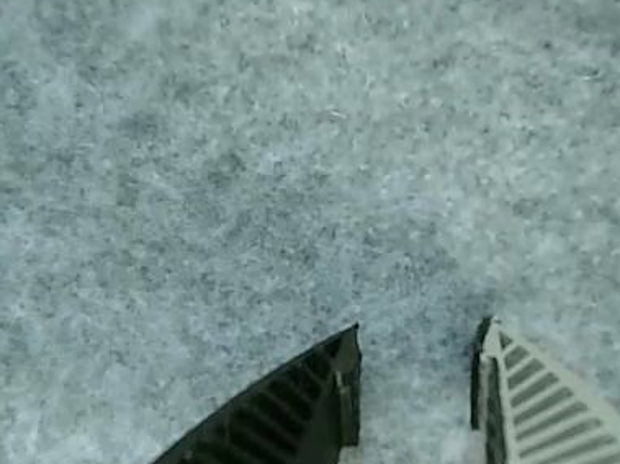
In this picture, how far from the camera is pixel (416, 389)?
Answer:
I'd say 4.9 inches.
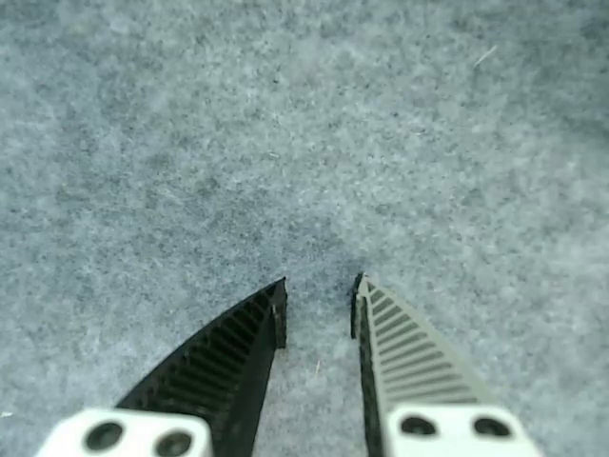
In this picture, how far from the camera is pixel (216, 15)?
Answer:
I'd say 4.6 inches.
